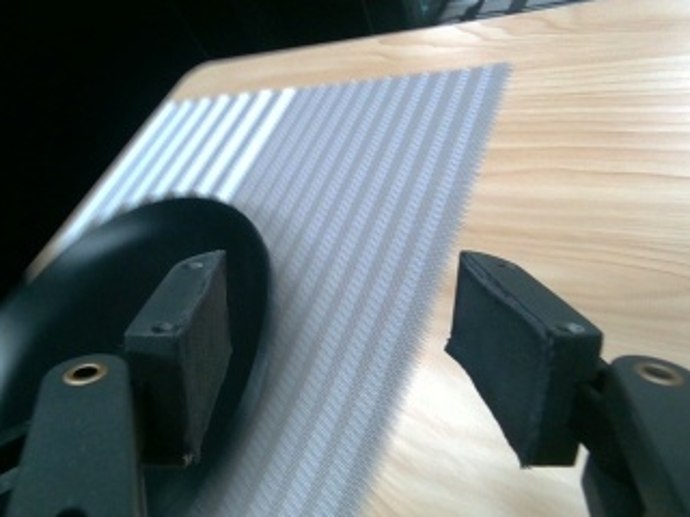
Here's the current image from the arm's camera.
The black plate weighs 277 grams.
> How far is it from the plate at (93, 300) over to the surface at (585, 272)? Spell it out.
Ten inches
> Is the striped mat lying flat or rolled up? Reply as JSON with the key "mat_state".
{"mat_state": "lying flat"}
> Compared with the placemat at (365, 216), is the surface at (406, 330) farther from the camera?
Nope
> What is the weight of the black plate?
277 grams
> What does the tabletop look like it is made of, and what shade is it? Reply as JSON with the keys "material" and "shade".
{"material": "wood", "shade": "light"}
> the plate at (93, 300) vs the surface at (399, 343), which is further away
The plate at (93, 300)
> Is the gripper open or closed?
It is open.
